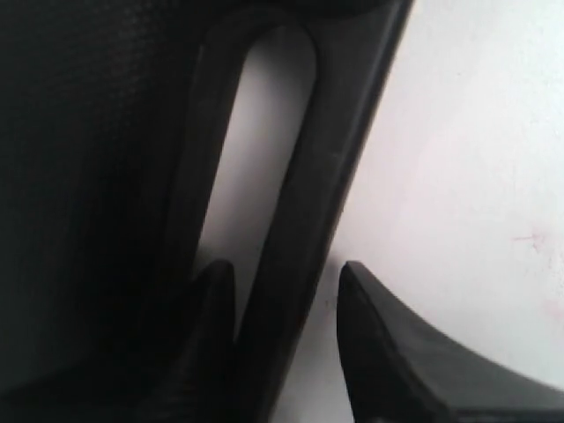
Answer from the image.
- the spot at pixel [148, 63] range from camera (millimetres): 82
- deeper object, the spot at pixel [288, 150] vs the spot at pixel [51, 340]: spot at pixel [288, 150]
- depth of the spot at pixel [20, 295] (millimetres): 98
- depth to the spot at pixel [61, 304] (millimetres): 97
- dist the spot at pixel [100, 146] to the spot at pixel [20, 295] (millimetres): 41
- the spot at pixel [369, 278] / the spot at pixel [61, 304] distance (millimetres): 70
